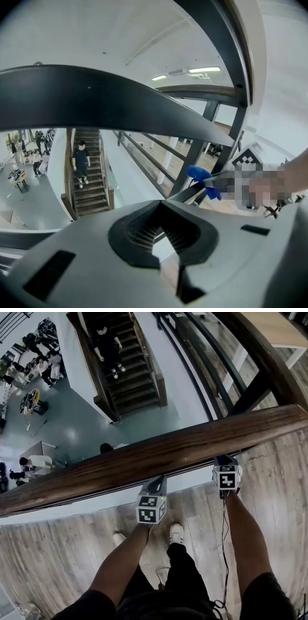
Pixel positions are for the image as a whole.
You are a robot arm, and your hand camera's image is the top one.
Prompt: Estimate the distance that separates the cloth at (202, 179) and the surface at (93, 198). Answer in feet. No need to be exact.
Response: about 13 ft

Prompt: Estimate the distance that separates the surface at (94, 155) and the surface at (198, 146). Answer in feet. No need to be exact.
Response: about 14 ft

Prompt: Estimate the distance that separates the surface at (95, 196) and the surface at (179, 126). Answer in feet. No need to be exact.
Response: about 13 ft

